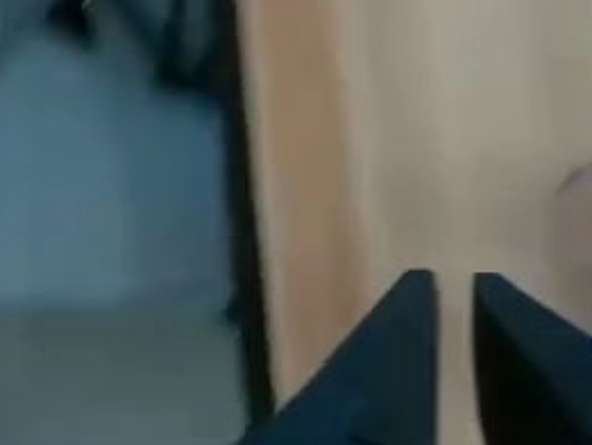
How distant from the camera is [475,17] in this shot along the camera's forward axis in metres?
0.30

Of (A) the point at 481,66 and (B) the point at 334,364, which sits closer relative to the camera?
(B) the point at 334,364

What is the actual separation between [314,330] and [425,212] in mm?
79

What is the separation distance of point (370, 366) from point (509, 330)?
0.061 ft

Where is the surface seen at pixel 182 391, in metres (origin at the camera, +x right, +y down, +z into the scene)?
(-0.186, 0.283, 1.292)

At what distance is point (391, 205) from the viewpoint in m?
0.32

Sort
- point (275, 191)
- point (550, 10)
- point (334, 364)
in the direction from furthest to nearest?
point (275, 191), point (550, 10), point (334, 364)

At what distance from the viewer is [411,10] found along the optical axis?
315 mm

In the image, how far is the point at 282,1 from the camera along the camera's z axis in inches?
13.81

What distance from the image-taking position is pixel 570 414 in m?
0.06

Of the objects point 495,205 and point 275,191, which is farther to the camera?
point 275,191

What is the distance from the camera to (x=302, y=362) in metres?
0.35

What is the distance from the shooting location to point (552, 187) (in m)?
0.28

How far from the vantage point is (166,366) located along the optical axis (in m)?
1.31

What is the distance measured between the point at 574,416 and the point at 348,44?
0.29 m

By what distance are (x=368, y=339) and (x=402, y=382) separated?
0.01m

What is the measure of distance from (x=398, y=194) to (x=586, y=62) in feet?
0.32

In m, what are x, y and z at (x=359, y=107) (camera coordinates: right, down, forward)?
(0.030, -0.052, 0.330)

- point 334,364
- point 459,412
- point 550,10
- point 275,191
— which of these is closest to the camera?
point 334,364

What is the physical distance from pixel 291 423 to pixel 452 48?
265mm

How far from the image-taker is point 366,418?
6.4 centimetres

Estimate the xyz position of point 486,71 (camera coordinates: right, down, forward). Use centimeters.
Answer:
(8.0, -6.3, 29.7)
